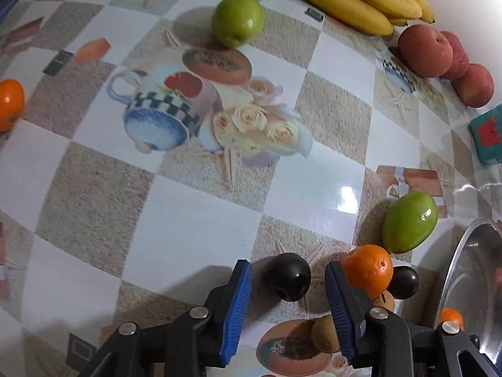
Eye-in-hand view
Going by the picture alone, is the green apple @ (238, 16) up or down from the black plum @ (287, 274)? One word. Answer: up
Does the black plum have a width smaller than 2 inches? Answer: yes
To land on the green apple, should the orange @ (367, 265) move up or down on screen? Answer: up
